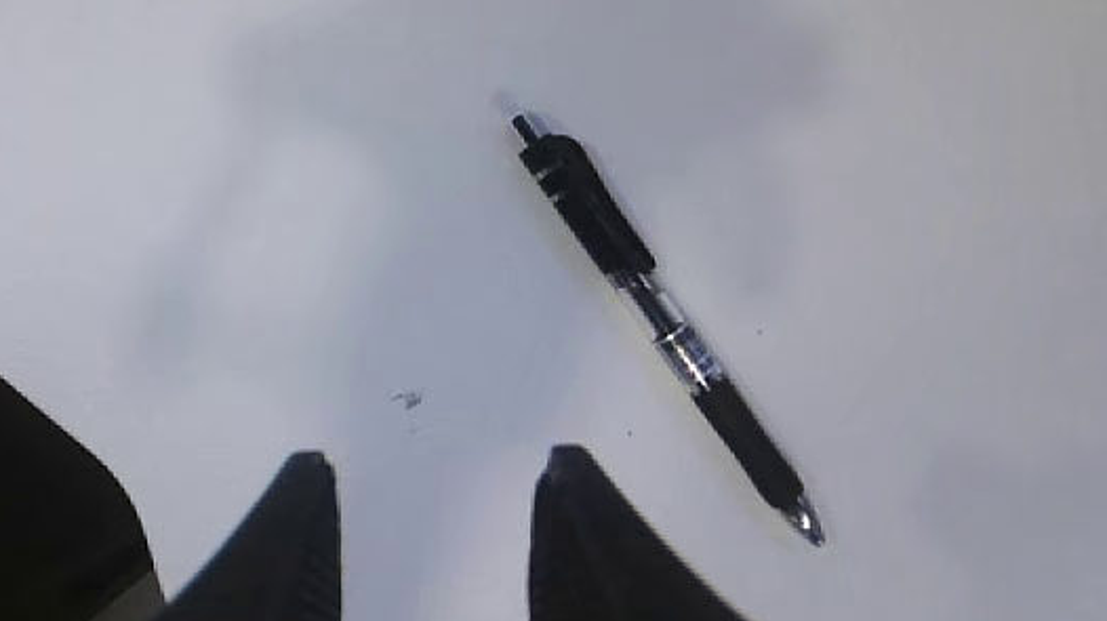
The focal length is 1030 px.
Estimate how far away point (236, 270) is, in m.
0.30
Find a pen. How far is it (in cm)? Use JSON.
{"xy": [556, 161], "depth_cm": 28.9}
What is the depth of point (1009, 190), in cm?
29.4
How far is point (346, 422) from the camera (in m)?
0.30
